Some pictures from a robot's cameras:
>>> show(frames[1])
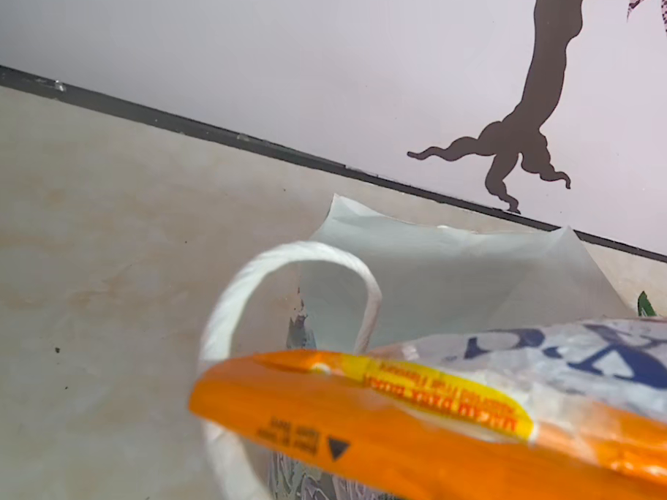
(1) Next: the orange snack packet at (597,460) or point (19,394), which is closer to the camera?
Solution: orange snack packet at (597,460)
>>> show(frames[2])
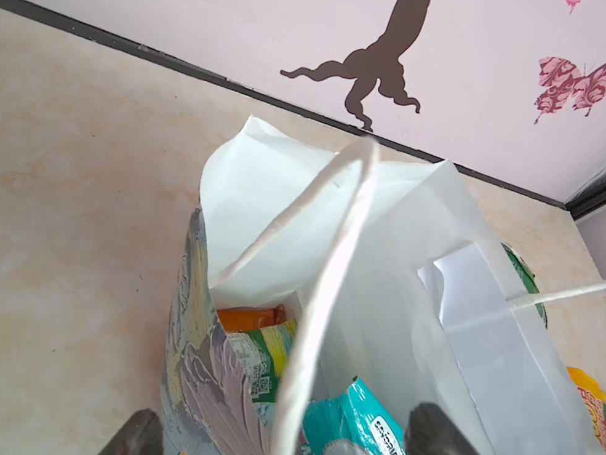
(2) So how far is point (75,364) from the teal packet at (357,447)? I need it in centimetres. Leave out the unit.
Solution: 23.6
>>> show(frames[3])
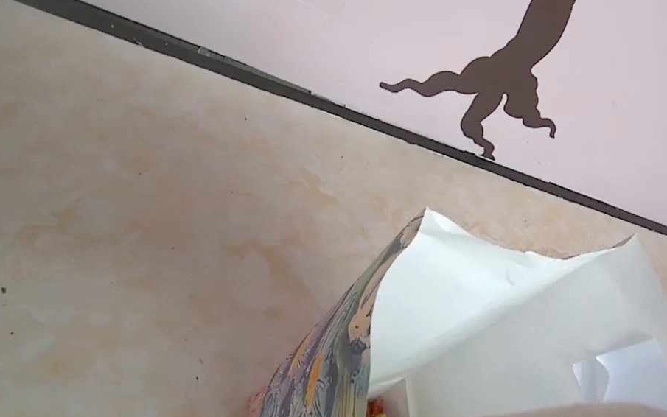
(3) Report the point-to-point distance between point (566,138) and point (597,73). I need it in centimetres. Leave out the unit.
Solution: 10.2
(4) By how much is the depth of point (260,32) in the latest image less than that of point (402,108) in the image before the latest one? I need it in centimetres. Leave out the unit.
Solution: 15.2
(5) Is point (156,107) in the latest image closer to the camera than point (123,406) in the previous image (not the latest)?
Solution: Nope
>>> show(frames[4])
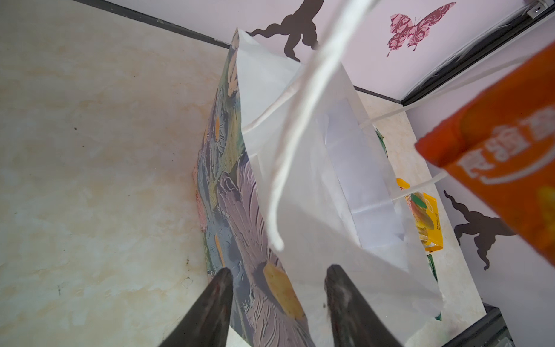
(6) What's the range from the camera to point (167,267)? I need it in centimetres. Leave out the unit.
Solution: 29.9
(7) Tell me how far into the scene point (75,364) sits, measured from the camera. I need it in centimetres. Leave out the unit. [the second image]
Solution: 33.3
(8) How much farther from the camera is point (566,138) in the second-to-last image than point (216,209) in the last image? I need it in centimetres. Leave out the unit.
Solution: 47.5
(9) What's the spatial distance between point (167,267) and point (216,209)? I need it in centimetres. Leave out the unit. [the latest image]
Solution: 18.5
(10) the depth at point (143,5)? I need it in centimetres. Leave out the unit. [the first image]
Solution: 55.0
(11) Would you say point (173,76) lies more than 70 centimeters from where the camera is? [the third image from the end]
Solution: Nope
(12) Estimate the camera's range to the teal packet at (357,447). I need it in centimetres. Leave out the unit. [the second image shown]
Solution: 23.5
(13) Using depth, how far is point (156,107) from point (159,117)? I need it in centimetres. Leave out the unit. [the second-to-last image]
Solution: 1.0
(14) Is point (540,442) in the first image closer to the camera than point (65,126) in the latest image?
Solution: Yep
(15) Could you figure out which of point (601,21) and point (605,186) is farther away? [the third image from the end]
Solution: point (605,186)
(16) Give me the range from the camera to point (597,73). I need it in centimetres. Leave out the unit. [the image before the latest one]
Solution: 57.7
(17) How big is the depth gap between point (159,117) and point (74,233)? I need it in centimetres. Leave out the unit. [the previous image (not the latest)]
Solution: 8.3
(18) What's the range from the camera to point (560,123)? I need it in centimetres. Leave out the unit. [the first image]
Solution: 60.9
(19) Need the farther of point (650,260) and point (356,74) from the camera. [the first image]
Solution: point (650,260)
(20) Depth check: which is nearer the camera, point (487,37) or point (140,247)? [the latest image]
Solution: point (140,247)
